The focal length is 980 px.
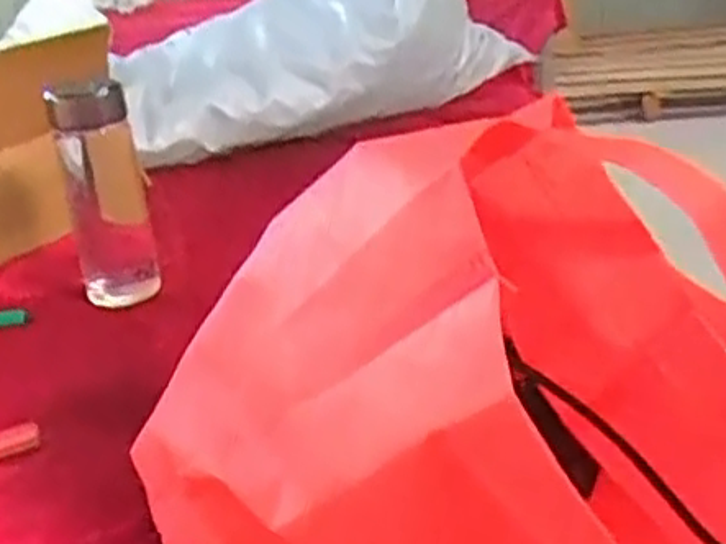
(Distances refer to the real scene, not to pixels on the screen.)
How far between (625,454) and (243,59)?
1027 millimetres

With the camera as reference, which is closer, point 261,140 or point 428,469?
point 428,469

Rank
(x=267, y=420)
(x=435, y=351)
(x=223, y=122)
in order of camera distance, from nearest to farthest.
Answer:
(x=435, y=351)
(x=267, y=420)
(x=223, y=122)

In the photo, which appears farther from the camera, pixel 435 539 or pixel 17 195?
pixel 17 195

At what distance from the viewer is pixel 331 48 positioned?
1337mm

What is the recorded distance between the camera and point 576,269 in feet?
1.459

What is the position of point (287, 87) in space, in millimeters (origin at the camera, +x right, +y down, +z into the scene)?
(-106, -259, 1384)

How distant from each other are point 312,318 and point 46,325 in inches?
21.27

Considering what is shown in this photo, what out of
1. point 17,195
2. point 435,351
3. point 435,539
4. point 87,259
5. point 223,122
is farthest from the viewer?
point 223,122

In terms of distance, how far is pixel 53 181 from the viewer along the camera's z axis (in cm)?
104.3

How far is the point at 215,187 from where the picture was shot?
4.108 ft

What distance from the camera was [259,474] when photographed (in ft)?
1.518

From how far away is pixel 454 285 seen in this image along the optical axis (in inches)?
14.25

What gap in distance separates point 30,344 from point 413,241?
24.48 inches

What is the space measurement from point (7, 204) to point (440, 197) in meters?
0.794

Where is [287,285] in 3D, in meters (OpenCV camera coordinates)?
(-0.036, 0.007, 0.466)

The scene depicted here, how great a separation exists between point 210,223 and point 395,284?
796mm

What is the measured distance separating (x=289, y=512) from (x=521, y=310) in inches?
5.67

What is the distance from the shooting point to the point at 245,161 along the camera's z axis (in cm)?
133.0

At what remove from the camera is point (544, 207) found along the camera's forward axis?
0.474 meters

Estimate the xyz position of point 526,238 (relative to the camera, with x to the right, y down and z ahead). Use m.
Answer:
(0.078, -0.016, 0.470)

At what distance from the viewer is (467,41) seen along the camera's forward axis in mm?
1472

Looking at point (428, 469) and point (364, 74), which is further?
point (364, 74)
